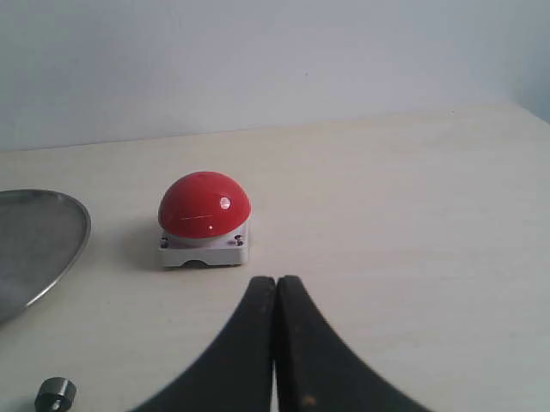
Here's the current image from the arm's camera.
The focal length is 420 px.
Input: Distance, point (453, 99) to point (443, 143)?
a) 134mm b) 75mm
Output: a
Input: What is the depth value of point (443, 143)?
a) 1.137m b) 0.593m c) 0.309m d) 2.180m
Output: b
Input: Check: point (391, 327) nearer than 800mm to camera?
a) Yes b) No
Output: a
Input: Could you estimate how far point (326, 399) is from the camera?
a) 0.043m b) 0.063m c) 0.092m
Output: b
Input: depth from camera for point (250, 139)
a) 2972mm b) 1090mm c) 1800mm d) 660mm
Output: d
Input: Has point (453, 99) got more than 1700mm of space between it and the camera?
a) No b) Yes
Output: a
